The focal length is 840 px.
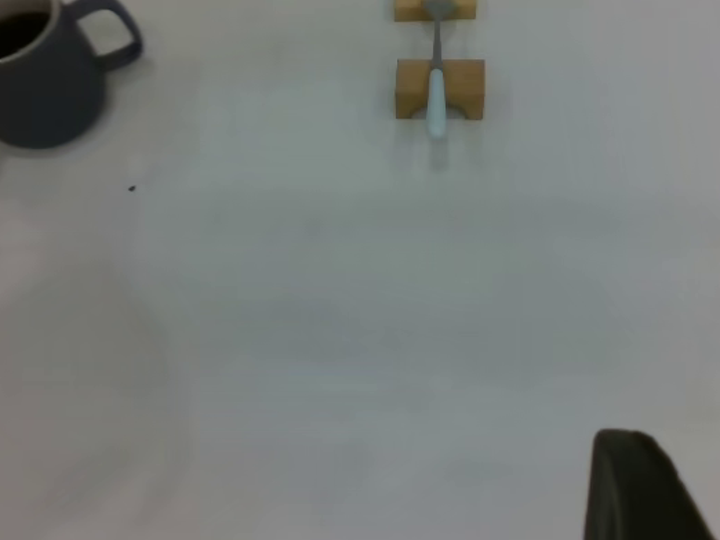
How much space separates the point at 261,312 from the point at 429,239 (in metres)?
0.12

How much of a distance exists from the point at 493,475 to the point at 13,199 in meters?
0.37

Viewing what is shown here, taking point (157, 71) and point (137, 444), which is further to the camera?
point (157, 71)

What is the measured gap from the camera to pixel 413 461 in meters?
0.48

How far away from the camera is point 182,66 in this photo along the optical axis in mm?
631

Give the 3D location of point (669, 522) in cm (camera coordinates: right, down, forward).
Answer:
(3.5, 2.8, 9.5)

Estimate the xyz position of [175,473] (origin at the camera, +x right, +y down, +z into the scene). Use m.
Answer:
(-0.105, 0.116, 0.483)

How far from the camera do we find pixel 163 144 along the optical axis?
23.50 inches

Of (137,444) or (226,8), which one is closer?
(137,444)

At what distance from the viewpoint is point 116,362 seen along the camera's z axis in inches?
20.40

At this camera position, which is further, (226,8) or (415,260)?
(226,8)

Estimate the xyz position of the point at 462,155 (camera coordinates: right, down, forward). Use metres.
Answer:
(0.071, -0.080, 0.580)

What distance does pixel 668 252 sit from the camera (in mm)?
535

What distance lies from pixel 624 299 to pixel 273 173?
0.808 feet

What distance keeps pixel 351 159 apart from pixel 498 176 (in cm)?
10.2

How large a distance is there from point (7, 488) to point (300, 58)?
13.90 inches

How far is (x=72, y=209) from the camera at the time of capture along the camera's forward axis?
1.884ft

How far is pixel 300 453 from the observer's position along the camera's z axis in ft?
1.59

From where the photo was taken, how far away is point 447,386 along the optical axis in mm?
499

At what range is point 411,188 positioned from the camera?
1.866 ft

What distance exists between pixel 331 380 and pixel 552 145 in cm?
22.7
